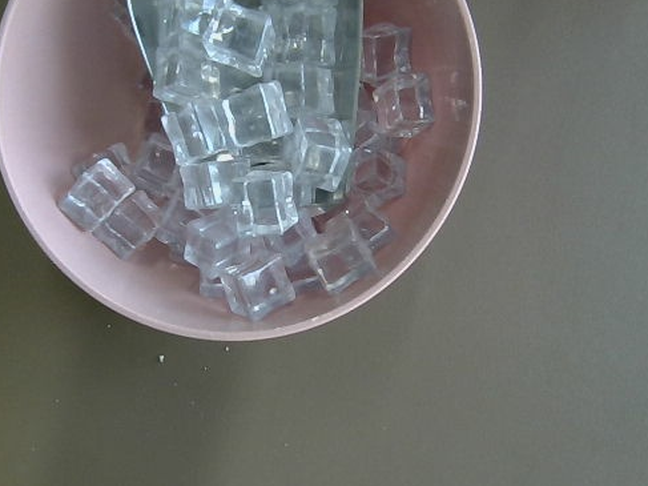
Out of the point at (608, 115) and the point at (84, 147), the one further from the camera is the point at (608, 115).
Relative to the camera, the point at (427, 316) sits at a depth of 339 mm.
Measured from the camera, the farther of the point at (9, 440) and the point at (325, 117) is the point at (9, 440).
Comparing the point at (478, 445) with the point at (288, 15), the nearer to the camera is the point at (288, 15).
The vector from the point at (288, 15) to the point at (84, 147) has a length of 119 mm.
